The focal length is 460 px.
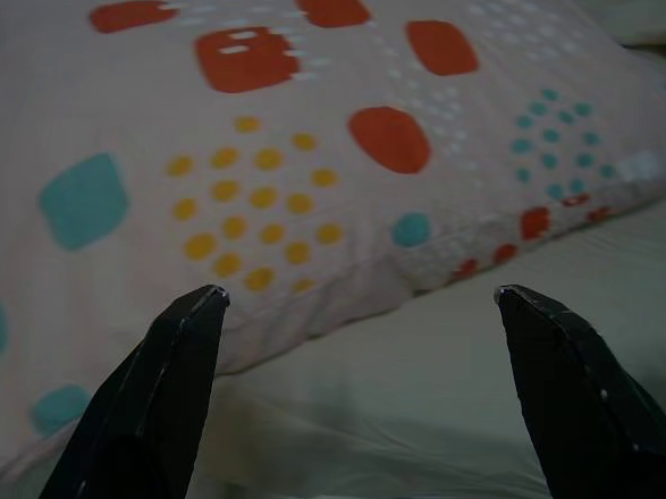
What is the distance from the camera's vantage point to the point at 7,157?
279 millimetres

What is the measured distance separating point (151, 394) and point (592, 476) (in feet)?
0.23

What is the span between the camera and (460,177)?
34.0cm

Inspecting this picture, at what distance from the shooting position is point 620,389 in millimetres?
73

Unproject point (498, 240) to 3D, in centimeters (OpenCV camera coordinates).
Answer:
(12.8, -0.6, 36.0)

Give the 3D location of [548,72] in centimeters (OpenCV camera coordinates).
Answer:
(18.3, -15.1, 39.7)

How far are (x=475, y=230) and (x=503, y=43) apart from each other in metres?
0.18

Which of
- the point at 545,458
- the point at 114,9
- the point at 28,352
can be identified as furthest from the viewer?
the point at 114,9

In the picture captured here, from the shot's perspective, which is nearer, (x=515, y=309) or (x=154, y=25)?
(x=515, y=309)

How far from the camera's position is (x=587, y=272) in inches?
17.93

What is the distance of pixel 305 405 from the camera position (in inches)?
13.74

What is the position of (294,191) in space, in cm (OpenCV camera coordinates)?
(-2.3, -3.6, 28.6)

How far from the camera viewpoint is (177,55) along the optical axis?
308 millimetres

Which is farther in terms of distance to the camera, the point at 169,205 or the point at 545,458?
the point at 169,205

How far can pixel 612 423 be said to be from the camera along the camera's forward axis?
0.228 feet

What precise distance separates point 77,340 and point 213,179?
11.9 centimetres

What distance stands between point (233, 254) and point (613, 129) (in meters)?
0.34

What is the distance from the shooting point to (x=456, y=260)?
0.35 meters

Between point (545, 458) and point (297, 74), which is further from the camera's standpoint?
point (297, 74)

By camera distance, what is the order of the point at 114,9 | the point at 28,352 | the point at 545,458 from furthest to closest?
the point at 114,9
the point at 28,352
the point at 545,458

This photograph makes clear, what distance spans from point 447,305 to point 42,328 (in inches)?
11.58

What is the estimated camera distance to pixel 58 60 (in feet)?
0.98

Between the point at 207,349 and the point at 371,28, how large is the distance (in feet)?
1.10
